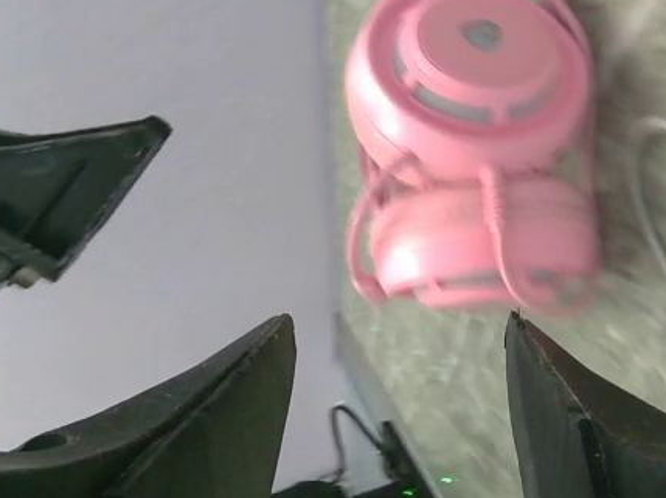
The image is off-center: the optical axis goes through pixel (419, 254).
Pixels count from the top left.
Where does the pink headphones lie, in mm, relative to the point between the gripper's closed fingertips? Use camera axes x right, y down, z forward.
(26, -89, 87)
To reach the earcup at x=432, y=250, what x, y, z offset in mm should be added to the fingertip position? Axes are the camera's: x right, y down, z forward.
(11, -20, 96)
